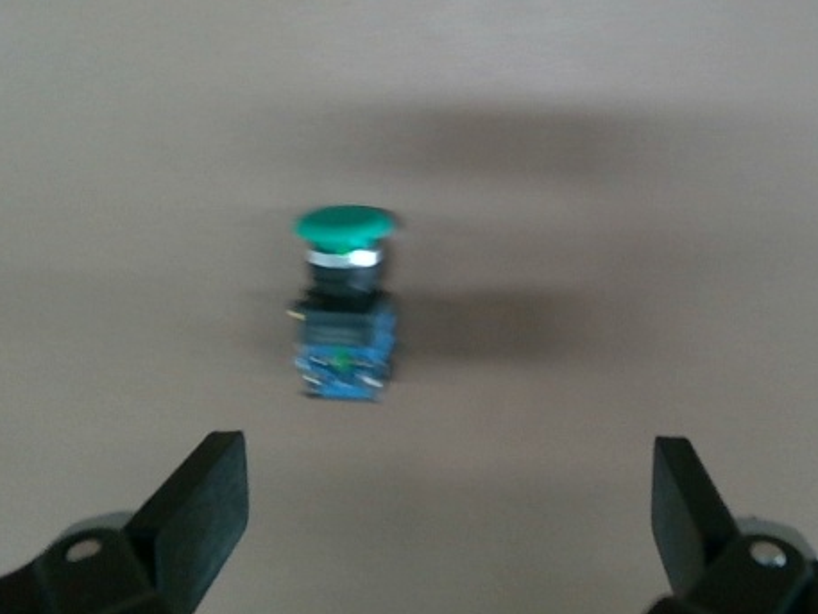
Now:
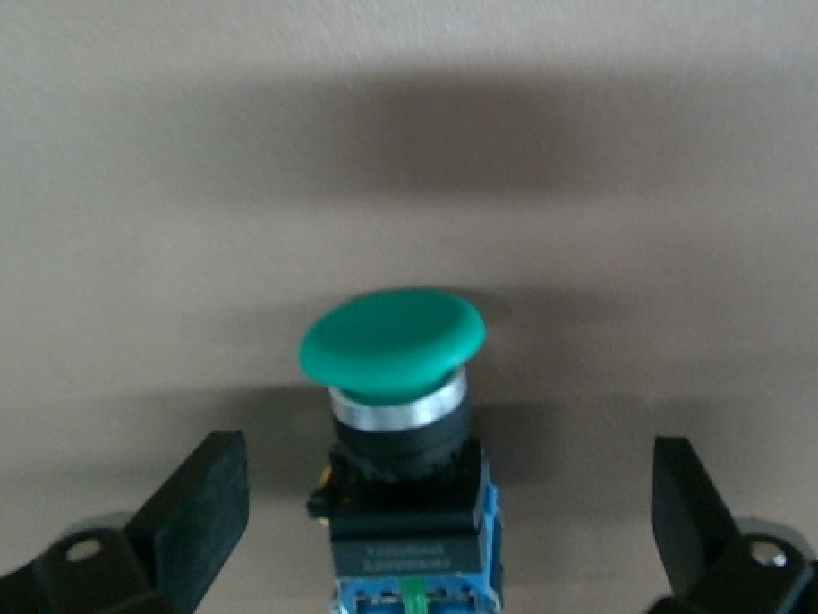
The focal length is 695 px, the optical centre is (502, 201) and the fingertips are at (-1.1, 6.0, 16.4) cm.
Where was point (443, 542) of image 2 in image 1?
[360, 331]
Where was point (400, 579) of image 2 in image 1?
[334, 348]
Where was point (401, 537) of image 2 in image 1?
[338, 326]
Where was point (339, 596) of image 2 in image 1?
[300, 355]
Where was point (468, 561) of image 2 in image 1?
[372, 342]
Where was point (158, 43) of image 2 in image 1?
[244, 69]
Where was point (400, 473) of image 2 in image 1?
[341, 291]
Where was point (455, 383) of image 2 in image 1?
[378, 251]
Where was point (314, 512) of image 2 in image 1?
[289, 309]
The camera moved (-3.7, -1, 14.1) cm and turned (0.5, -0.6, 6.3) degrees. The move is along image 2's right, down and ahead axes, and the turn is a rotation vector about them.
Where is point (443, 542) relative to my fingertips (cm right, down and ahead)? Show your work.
In image 1: (360, 331)
Lens distortion: small
Without the rotation = (360, 331) rotated by (-0.5, 0.6, -6.3) degrees = (383, 351)
Shift in y = 351 - 542 = -191 px
Pixels from centre = 351 - 201 = 150 px
Depth = (focal length * move down - pixels from centre * move ahead) / shift = (695 * (-1) - 150 * 14.1) / (-191) = (-695 - 2115) / (-191) = -2810 / (-191) = 14.7 cm
Right of the camera = (x - centre x) * depth / focal length = (443 - 502) * 14.7 / 695 = -1.2 cm
Down from the camera = (y - centre y) * depth / focal length = (542 - 201) * 14.7 / 695 = 7.2 cm
From the fingertips = (right, down, depth) - fingertips = (-1.2, 7.2, 14.7) - (-1.1, 6.0, 16.4) = (-0.1, 1.2, -1.7) cm
Would the fingertips close on that exact spot? maybe
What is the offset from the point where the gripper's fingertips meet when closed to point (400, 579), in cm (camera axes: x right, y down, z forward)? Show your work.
In image 1: (334, 348)
Lens distortion: small
Without the rotation = (334, 348) rotated by (-0.5, 0.6, -6.3) degrees = (359, 371)
Shift in y = 371 - 579 = -208 px
Pixels from centre = 371 - 201 = 170 px
Depth = (focal length * move down - pixels from centre * move ahead) / shift = (695 * (-1) - 170 * 14.1) / (-208) = (-695 - 2397) / (-208) = -3092 / (-208) = 14.9 cm
Right of the camera = (x - centre x) * depth / focal length = (400 - 502) * 14.9 / 695 = -2.2 cm
Down from the camera = (y - centre y) * depth / focal length = (579 - 201) * 14.9 / 695 = 8.1 cm
From the fingertips = (right, down, depth) - fingertips = (-2.2, 8.1, 14.9) - (-1.1, 6.0, 16.4) = (-1.1, 2.1, -1.5) cm
Would the fingertips close on that exact spot? no
